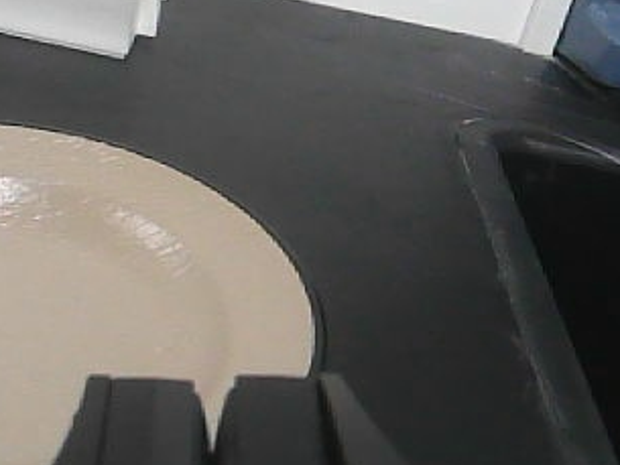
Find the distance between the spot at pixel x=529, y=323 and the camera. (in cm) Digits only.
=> 48.1
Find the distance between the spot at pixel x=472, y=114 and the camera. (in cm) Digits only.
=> 69.6
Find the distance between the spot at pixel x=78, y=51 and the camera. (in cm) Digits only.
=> 63.9
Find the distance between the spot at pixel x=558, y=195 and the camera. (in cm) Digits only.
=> 68.3
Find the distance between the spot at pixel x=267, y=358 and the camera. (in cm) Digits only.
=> 33.3
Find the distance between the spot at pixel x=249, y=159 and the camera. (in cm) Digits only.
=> 56.5
